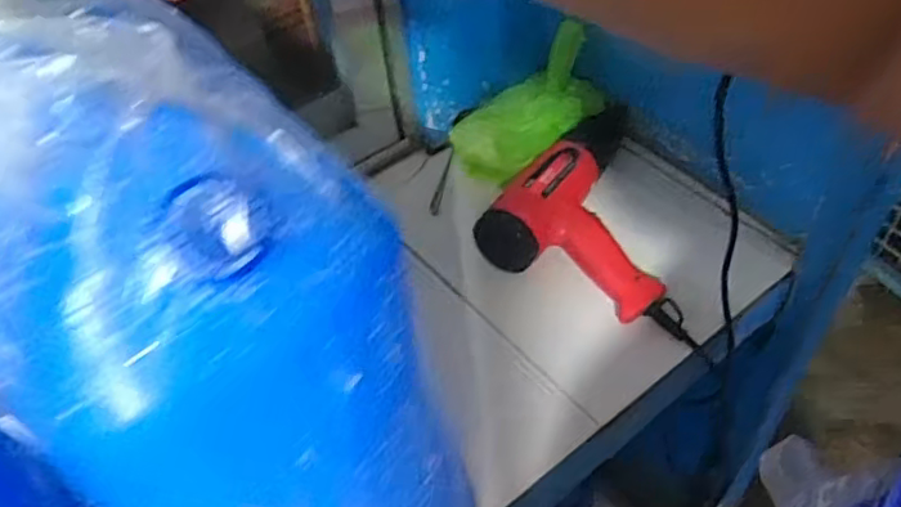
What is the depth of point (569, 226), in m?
0.732
